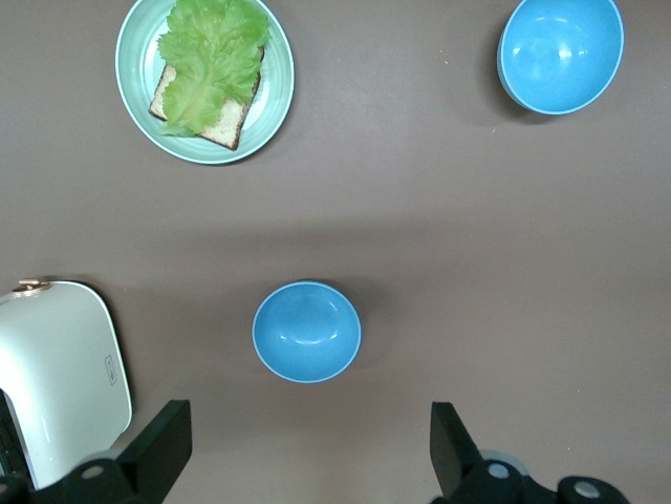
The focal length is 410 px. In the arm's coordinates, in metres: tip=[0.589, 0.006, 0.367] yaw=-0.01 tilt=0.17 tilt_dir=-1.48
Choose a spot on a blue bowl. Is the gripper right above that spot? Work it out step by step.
Blue bowl: pixel (306, 330)
Spot straight below the gripper: (325, 230)
Offset right in the image ≈ -0.029 m
Offset up in the image ≈ -0.135 m
Image right, in the arm's axes = (cos(yaw), sin(yaw)) = (cos(-0.01), sin(-0.01)) = (1.000, -0.010)
Image up, in the arm's axes = (-sin(yaw), cos(yaw)) = (0.010, 1.000)
Move = offset right × image right + offset up × image up = -0.029 × (1.000, -0.010) + (-0.135) × (0.010, 1.000) = (-0.030, -0.135) m
Target = tip + move = (0.589, 0.006) + (-0.030, -0.135) = (0.559, -0.129) m
Length of the move = √((-0.030)² + (-0.135)²) = 0.138 m
Lined up (within 0.02 m)? 0.138 ≥ 0.02, so no
